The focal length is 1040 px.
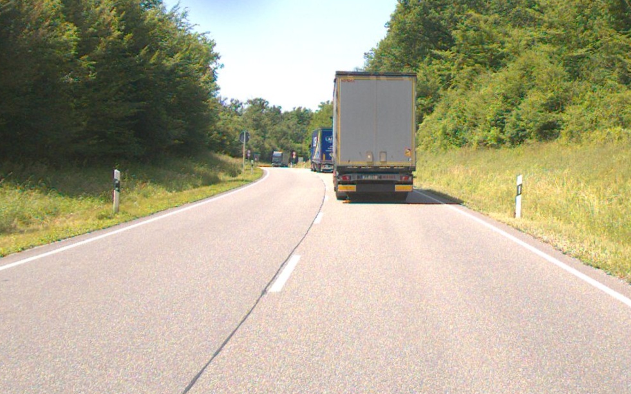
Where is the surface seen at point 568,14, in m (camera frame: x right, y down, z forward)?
(18.96, -13.05, 76.50)

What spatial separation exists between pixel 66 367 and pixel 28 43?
24.7 meters

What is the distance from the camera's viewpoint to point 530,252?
1656cm

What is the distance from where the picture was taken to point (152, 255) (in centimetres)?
1608

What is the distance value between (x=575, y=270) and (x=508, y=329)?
16.5ft

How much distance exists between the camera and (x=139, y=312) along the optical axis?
408 inches

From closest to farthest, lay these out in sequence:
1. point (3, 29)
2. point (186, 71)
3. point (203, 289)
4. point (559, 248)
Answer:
1. point (203, 289)
2. point (559, 248)
3. point (3, 29)
4. point (186, 71)

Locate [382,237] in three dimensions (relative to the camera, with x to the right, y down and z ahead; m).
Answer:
(1.24, 0.71, 19.24)

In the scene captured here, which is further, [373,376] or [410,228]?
[410,228]

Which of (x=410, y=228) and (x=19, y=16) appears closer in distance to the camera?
(x=410, y=228)

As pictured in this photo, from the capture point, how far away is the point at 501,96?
67032 mm

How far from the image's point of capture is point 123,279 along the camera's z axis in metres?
13.0

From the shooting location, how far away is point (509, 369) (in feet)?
24.5

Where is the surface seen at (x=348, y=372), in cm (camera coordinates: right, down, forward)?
(24, 118, 742)

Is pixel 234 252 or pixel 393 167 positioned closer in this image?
pixel 234 252

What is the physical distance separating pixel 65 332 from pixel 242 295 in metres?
2.64

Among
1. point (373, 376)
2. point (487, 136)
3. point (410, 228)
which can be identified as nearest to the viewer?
point (373, 376)

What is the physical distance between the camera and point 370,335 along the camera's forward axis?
348 inches

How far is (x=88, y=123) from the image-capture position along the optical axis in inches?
1954

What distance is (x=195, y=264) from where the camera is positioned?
1474 cm

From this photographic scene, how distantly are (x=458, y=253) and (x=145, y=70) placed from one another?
122ft

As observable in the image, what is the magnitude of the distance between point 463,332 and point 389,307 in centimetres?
174

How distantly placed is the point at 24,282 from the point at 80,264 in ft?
6.50
